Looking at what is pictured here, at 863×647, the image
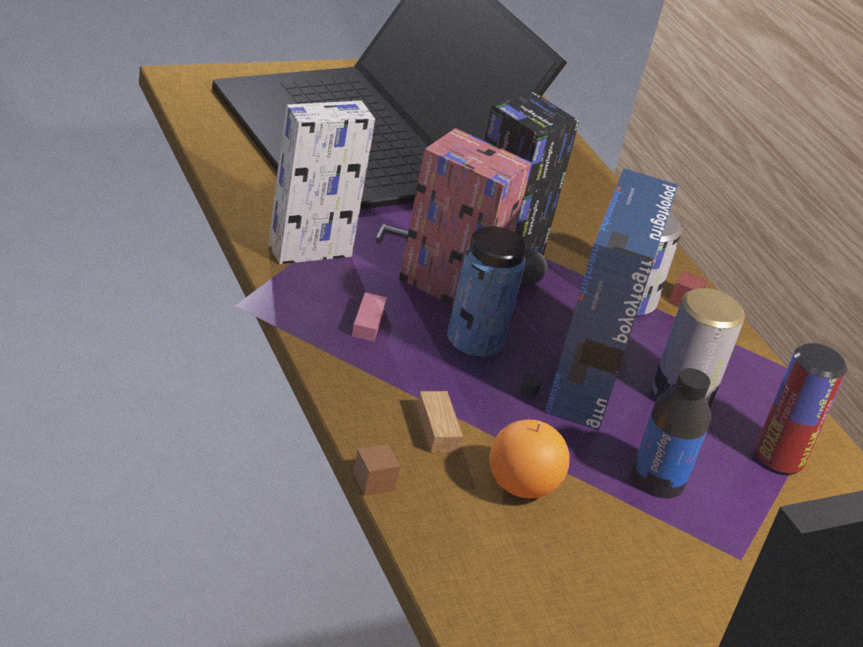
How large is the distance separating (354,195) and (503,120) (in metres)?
0.184

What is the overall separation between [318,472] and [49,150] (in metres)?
1.156

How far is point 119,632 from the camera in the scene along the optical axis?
2206 millimetres

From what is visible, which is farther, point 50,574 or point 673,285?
point 50,574

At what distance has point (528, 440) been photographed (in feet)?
4.376

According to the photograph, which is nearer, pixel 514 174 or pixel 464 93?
pixel 514 174

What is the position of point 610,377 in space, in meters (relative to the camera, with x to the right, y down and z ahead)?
(0.177, 0.054, 1.431)

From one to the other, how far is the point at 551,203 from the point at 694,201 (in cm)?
60.3

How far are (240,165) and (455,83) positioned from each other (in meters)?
0.301

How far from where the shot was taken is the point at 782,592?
0.762 m

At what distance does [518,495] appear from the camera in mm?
1351

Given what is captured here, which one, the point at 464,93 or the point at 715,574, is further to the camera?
the point at 464,93

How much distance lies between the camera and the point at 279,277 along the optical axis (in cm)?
158.6

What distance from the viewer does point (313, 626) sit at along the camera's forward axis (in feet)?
7.486

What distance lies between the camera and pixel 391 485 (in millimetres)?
1341

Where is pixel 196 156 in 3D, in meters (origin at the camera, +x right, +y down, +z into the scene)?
(-0.286, -0.204, 1.757)

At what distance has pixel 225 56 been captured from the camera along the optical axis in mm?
3762
